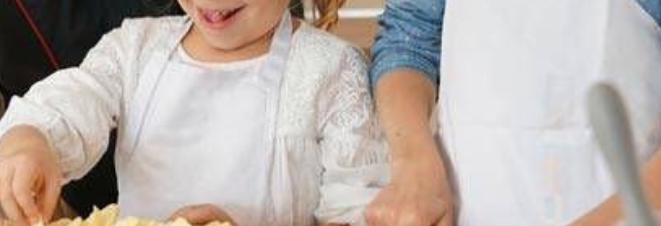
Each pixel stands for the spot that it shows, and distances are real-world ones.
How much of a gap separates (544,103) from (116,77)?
47cm

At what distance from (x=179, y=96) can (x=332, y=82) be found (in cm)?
16

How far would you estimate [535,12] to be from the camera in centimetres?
125

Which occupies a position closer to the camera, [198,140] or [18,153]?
[18,153]

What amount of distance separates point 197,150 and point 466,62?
0.31m

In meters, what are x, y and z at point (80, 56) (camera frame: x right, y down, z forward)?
(-0.33, -0.07, 1.76)

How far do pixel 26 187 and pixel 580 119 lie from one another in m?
0.50

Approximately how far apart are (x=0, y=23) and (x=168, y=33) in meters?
0.39

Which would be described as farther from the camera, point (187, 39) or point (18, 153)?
point (187, 39)

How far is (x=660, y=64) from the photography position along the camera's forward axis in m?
1.25

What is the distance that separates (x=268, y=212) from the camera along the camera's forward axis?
4.57 feet

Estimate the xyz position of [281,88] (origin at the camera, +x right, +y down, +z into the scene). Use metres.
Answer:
(-0.05, -0.03, 1.41)

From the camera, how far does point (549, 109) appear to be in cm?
126

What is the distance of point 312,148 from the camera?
139cm

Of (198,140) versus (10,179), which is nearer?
(10,179)

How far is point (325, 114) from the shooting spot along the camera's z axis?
1391 mm

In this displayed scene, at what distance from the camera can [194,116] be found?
1.43 metres

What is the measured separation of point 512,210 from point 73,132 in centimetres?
44

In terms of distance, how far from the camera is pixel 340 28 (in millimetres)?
2737

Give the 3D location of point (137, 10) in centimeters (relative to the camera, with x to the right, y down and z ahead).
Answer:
(-25, -13, 173)

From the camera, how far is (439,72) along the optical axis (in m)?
1.36
